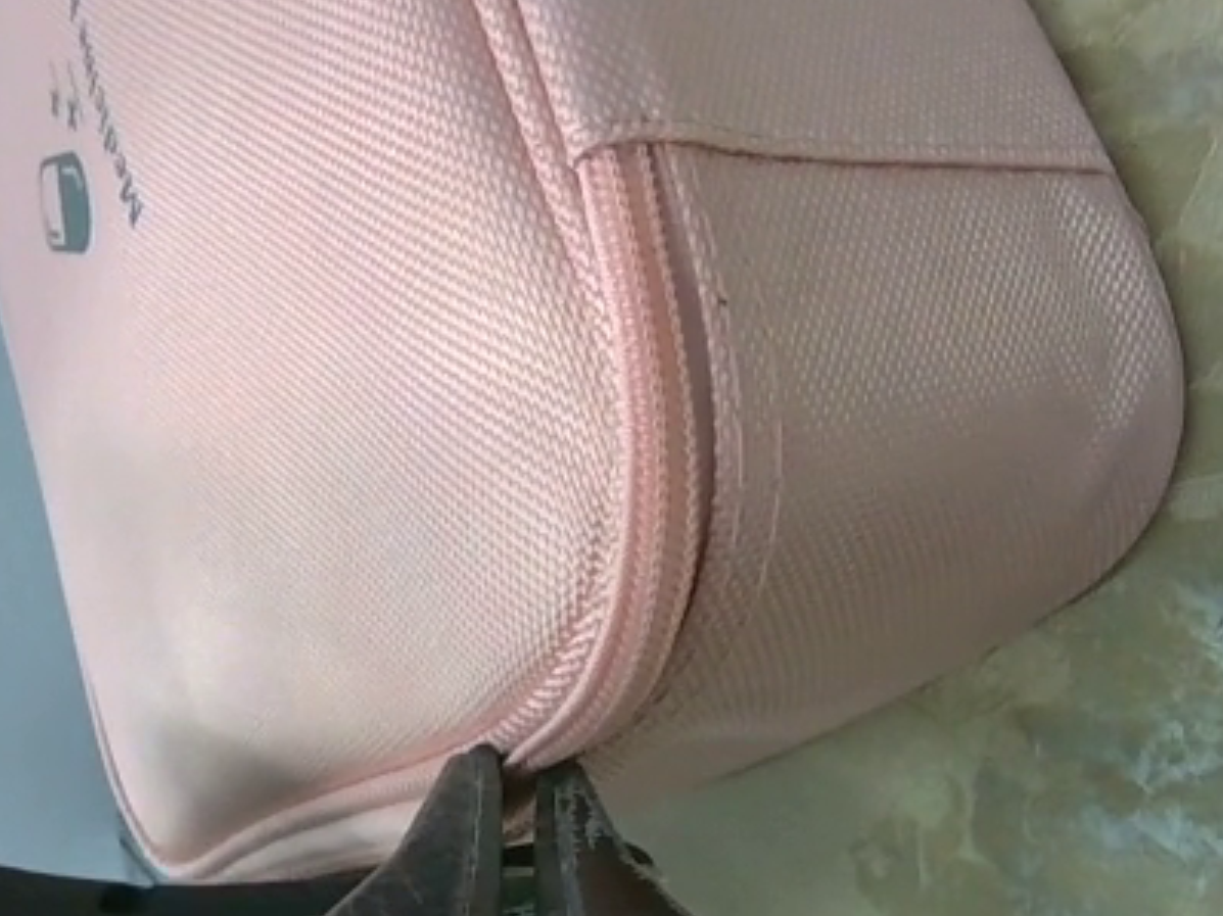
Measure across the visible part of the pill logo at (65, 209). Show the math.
True size ≈ 1.8 cm
Endpoints: (65, 154), (65, 252)
Apparent size = 252 − 154 = 98 px
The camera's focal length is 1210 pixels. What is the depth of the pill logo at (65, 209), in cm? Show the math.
Distance = focal length × true size ÷ apparent size = 1210 × 1.8 ÷ 98 = 22.2 cm
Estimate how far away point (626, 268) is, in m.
0.119
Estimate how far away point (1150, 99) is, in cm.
15.5
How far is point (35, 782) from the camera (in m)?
0.685
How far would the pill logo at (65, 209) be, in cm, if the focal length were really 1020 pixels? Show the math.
Distance = focal length × true size ÷ apparent size = 1020 × 1.8 ÷ 98 = 18.7 cm
